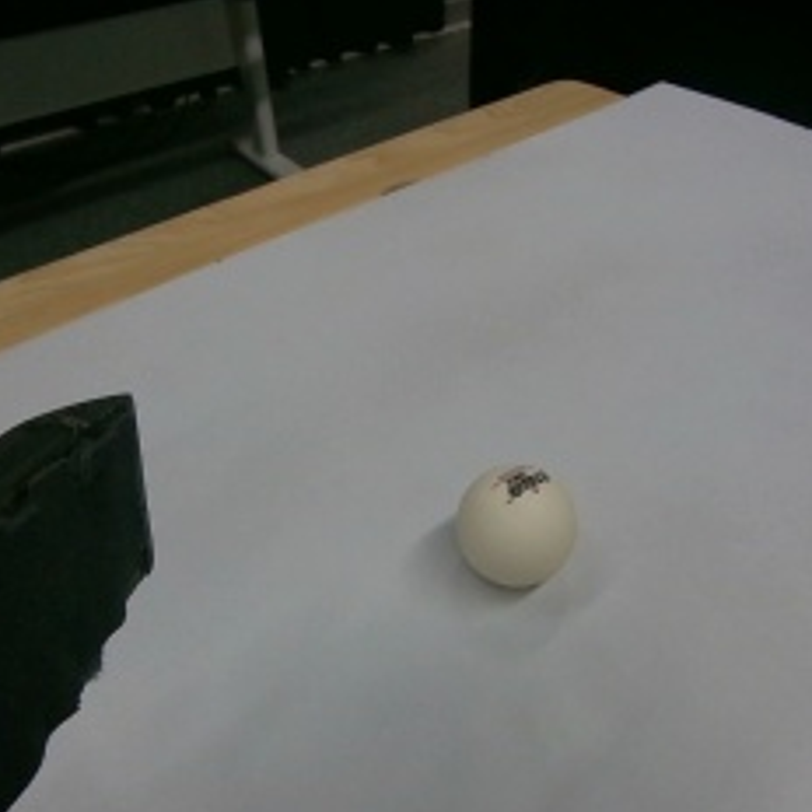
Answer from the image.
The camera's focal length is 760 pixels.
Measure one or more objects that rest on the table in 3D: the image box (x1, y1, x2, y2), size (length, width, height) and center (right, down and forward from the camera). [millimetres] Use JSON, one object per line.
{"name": "white ping pong ball", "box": [455, 466, 578, 588], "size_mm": [37, 25, 39], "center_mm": [35, 46, 246]}

